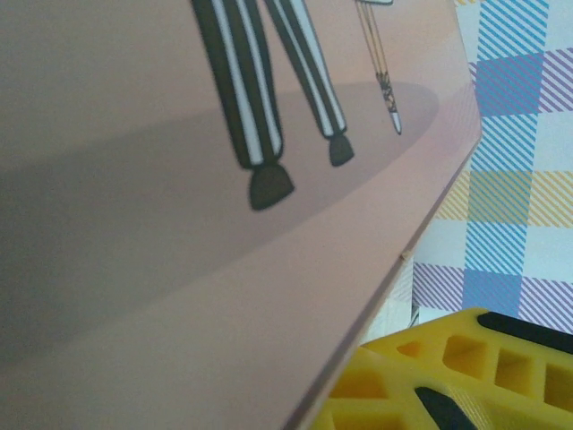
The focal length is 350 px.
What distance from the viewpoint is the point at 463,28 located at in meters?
0.566

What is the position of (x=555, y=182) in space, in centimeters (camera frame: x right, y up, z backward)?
(42.3, 5.2, -53.7)

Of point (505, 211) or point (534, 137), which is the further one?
point (505, 211)

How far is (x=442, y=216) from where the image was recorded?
63.5 centimetres

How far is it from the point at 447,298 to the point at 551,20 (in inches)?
18.56

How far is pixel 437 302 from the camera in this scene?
66.8 centimetres

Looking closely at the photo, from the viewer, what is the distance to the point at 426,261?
66.5 centimetres

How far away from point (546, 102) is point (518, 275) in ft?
0.912

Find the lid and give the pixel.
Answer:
(179, 269)

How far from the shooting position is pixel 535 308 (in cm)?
58.1

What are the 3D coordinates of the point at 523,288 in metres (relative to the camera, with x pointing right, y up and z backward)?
(0.408, -0.123, -0.586)

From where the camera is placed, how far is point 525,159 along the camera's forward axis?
55.2 cm

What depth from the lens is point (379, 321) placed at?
1.561ft

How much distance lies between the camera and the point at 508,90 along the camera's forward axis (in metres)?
0.548

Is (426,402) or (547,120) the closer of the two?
(426,402)

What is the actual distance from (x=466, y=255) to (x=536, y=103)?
267 mm

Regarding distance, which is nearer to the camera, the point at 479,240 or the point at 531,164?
the point at 531,164

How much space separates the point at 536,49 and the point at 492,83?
68mm
